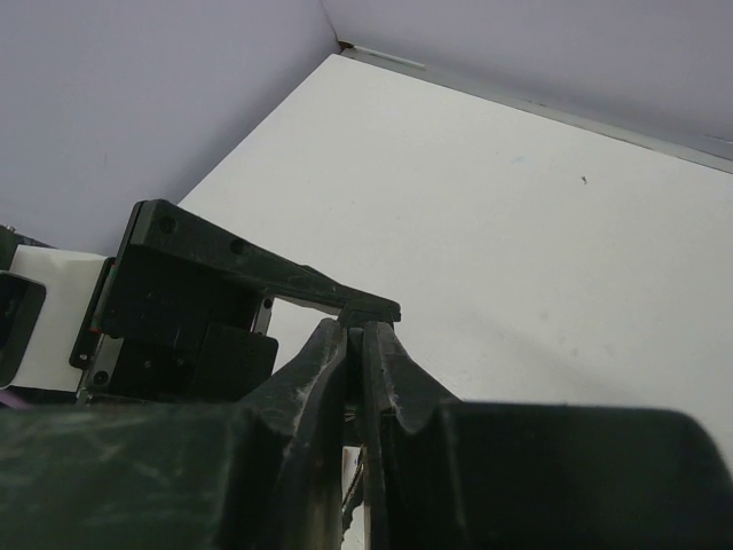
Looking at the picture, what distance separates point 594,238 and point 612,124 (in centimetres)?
17.9

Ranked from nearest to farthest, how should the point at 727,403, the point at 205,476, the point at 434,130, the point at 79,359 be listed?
the point at 205,476 < the point at 79,359 < the point at 727,403 < the point at 434,130

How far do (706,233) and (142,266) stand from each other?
0.509 metres

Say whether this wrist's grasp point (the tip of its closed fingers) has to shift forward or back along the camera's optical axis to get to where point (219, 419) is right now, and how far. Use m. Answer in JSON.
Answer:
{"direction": "back", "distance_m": 0.117}

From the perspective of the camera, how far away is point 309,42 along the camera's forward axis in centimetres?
81.0

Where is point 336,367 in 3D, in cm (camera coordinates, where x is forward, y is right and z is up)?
(9.8, -0.6, -2.1)

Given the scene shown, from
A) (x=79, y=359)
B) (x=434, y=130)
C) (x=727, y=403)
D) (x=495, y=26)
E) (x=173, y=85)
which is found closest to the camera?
(x=79, y=359)

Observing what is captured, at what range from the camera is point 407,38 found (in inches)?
27.51

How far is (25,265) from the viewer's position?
0.174 meters

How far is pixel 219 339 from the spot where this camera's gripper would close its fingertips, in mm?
101

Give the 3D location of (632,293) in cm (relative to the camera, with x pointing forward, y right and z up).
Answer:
(44.2, 26.7, -2.2)

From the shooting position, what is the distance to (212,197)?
726mm

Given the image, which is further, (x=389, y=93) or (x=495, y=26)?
(x=389, y=93)

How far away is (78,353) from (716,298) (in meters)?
0.504

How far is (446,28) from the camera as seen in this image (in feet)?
2.056

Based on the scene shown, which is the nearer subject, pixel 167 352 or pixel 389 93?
pixel 167 352

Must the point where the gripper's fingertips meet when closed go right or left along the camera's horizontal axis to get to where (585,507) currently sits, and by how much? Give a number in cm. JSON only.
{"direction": "right", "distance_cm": 1.7}

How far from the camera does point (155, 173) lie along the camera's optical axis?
2.387 feet

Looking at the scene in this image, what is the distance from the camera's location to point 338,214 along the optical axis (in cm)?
61.9

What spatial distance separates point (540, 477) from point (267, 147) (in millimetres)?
767

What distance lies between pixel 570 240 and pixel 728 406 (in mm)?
204

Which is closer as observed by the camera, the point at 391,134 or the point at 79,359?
the point at 79,359

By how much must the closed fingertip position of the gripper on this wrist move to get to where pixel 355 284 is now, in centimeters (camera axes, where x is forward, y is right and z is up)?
(40.3, -0.7, 0.2)

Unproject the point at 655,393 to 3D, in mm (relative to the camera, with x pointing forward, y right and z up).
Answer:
(393, 258, -108)

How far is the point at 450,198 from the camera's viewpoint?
1.871 ft

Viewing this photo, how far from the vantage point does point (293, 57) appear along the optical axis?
2.631 feet

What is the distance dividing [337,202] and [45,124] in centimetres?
40.0
